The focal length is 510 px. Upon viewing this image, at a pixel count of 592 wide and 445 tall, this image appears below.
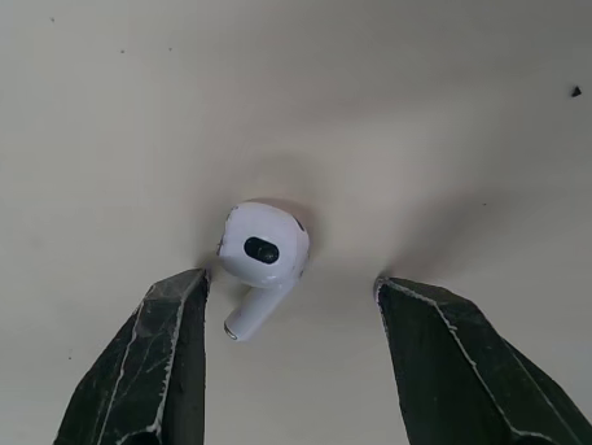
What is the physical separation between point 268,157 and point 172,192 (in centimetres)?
2.1

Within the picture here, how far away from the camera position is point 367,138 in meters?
0.094

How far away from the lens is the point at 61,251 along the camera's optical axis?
112mm

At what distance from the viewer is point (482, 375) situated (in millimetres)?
69

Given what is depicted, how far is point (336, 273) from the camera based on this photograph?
0.352ft

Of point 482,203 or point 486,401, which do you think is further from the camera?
point 482,203

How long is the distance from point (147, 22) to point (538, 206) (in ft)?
0.258

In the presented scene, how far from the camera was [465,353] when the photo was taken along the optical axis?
72 mm

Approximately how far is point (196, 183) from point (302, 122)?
2.5 cm

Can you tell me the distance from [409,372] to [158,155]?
0.204 ft

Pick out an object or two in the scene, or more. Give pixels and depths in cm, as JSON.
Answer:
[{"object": "loose white earbud", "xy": [263, 252], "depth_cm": 9.9}]

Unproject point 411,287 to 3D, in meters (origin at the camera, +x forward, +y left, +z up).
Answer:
(0.094, -0.021, -0.012)

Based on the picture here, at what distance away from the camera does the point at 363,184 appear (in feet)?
0.322

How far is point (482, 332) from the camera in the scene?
76 mm

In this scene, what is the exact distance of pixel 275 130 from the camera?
0.310ft

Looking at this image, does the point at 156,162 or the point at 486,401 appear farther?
the point at 156,162

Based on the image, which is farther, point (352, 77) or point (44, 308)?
point (44, 308)

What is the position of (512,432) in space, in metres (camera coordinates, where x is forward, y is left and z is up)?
(0.063, -0.027, -0.026)
